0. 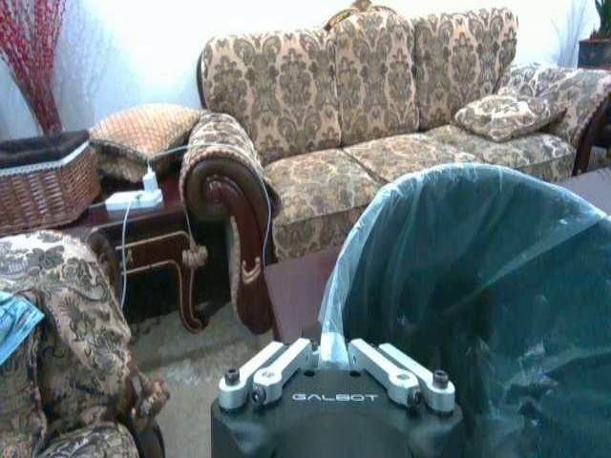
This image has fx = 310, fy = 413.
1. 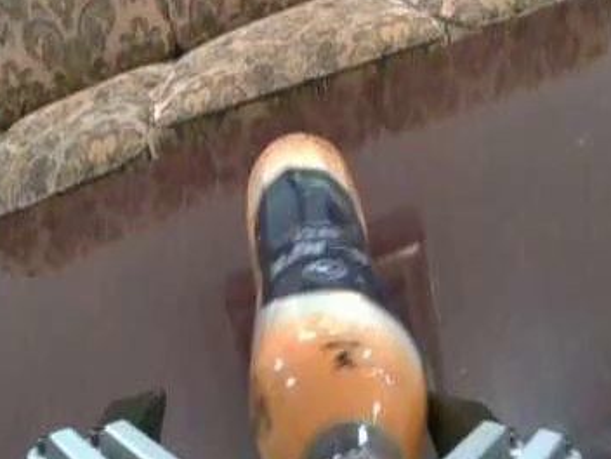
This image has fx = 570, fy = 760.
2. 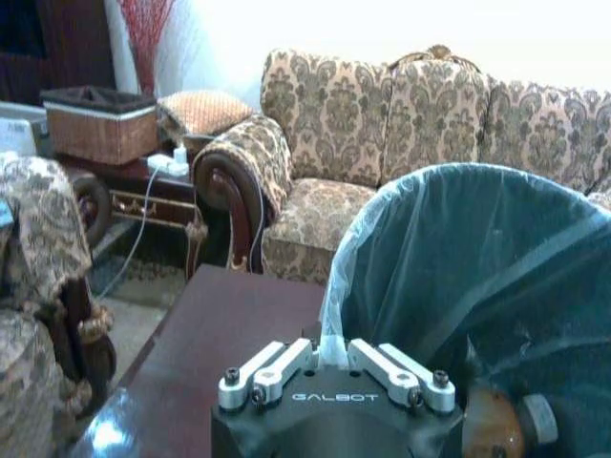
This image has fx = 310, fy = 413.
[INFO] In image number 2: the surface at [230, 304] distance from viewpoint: 0.86 meters
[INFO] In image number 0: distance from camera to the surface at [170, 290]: 1.52 meters
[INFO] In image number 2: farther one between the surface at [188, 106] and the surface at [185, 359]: the surface at [188, 106]
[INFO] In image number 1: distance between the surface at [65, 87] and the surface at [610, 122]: 1.43 meters
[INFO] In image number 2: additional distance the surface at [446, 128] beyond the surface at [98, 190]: 0.66 meters
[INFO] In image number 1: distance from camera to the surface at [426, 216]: 0.37 meters
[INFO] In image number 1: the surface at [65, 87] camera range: 1.51 meters
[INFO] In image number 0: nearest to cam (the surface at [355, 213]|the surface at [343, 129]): the surface at [355, 213]
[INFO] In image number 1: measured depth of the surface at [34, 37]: 1.49 meters
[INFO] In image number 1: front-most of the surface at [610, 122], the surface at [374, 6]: the surface at [610, 122]
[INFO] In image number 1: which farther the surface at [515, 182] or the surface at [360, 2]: the surface at [360, 2]
